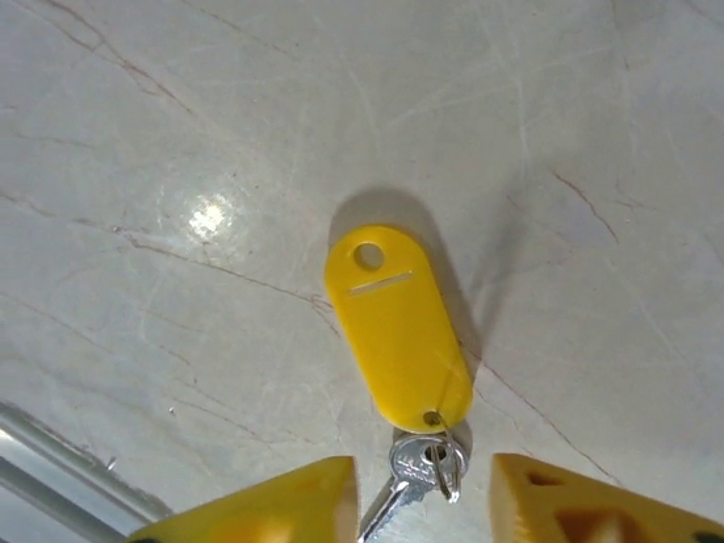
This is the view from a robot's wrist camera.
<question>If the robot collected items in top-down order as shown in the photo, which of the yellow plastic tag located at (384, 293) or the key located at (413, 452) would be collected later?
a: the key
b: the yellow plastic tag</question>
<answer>a</answer>
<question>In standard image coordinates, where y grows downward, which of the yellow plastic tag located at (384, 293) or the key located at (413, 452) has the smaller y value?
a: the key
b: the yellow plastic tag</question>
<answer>b</answer>
